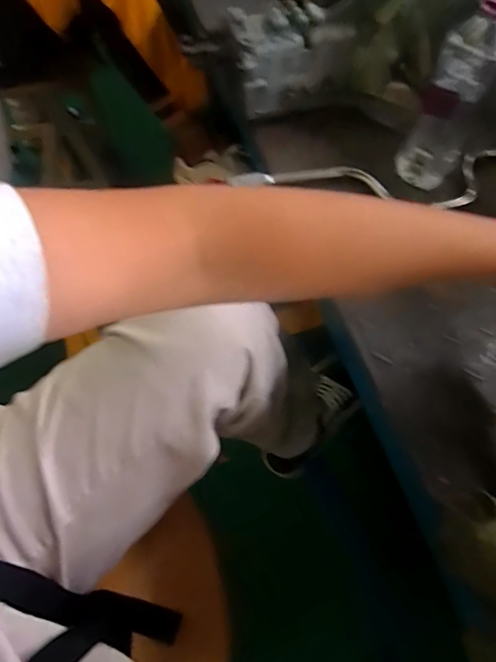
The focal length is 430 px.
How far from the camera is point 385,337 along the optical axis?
404 mm

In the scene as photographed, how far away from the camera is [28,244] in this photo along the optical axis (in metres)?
0.183

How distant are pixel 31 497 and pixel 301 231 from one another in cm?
33.2

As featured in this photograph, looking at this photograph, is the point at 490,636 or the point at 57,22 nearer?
the point at 490,636

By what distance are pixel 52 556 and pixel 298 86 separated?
23.74 inches

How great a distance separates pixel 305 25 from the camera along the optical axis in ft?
1.765

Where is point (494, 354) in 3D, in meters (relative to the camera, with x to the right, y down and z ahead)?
(0.242, 0.023, 0.410)

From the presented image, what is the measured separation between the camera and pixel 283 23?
0.527 metres

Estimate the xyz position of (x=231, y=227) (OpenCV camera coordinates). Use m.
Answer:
(-0.008, -0.052, 0.222)

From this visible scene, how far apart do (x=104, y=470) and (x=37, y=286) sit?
246 millimetres

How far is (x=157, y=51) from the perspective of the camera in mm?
845

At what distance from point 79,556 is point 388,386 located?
1.142 ft

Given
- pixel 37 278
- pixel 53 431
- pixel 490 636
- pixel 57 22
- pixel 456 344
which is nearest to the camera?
pixel 37 278

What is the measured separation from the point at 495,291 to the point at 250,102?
368 mm

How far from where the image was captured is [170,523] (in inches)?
24.54

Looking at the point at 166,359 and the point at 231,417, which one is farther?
the point at 231,417

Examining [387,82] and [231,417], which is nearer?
[231,417]

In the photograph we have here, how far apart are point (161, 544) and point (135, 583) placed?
58 millimetres

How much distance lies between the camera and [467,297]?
440mm

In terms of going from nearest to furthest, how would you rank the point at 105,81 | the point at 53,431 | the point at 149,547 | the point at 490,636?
1. the point at 490,636
2. the point at 53,431
3. the point at 149,547
4. the point at 105,81

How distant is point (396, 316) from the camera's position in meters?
0.412

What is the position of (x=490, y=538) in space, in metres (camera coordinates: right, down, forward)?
(0.163, 0.140, 0.276)

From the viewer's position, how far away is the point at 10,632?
0.360 m
